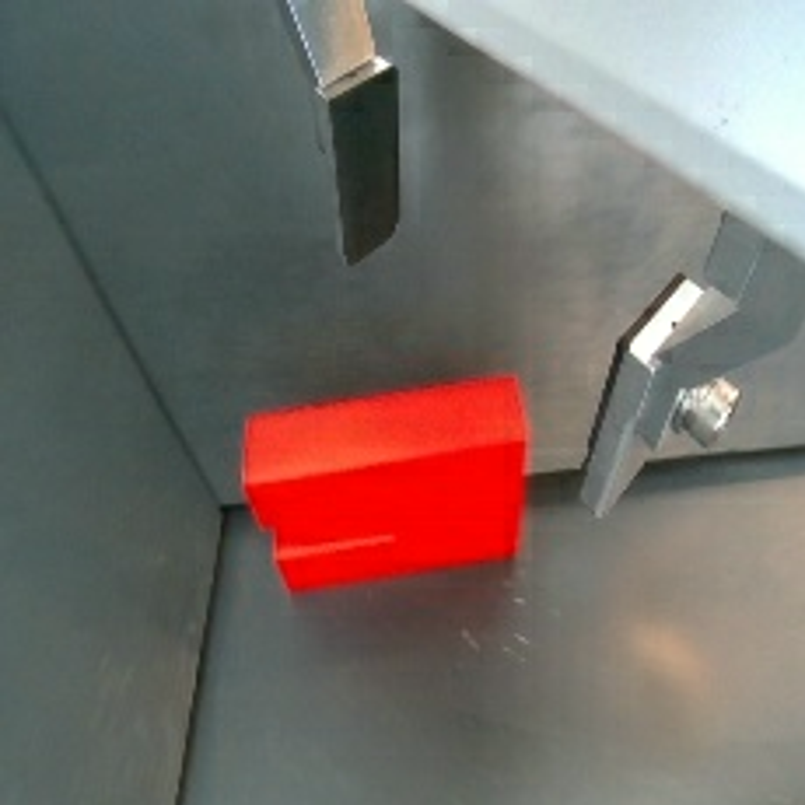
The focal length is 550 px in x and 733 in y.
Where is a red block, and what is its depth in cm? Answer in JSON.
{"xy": [414, 481], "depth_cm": 20.2}
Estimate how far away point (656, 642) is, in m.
0.221
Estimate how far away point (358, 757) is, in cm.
20.6
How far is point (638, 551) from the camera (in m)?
0.240
